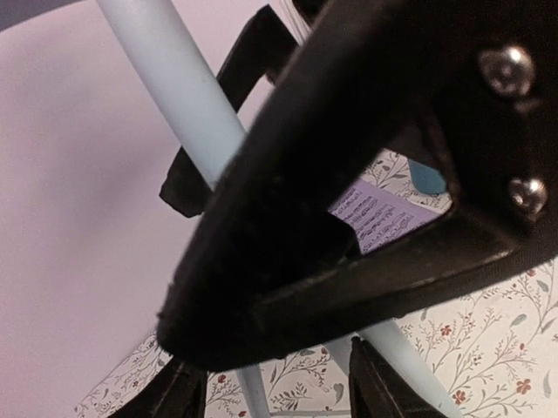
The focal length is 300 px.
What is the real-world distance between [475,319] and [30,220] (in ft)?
2.245

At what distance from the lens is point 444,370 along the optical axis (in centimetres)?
26.2

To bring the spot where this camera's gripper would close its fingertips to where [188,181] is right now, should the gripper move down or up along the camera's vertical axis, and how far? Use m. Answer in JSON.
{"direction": "up", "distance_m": 0.061}

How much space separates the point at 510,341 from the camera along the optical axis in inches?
9.46

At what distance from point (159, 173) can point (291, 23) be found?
52.1 centimetres

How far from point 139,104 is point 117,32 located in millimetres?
502

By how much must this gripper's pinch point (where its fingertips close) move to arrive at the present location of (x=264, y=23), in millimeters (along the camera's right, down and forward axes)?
(-5, -118, 1)

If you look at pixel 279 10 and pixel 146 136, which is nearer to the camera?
pixel 146 136

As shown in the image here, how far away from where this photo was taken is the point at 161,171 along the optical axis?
0.542m

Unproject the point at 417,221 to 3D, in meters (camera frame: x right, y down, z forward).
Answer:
(0.238, 0.028, 0.465)

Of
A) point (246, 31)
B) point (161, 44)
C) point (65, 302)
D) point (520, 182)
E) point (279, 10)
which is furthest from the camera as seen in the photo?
point (279, 10)

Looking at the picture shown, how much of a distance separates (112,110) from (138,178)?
0.455 feet

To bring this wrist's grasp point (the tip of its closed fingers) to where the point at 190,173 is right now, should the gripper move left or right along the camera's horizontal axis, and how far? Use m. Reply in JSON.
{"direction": "left", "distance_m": 0.032}

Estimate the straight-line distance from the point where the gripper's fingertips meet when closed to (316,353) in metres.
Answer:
0.315

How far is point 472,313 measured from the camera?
295 millimetres

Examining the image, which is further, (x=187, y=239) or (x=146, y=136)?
(x=187, y=239)

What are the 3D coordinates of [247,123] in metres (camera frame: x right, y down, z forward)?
(-0.066, -0.185, 0.652)

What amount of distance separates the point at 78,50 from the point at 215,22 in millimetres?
303

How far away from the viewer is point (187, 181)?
0.107m

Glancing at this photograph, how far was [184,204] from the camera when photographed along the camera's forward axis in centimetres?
11.0

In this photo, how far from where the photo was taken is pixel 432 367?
273 mm

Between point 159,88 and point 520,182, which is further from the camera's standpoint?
point 159,88

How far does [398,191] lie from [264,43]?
51.8cm

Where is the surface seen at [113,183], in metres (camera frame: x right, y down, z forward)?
(-0.295, -0.040, 0.486)

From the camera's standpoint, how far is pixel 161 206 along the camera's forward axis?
55.0 centimetres

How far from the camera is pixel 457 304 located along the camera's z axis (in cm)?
31.9

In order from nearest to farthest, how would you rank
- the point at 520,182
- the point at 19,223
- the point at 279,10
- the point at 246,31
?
the point at 520,182 < the point at 246,31 < the point at 19,223 < the point at 279,10
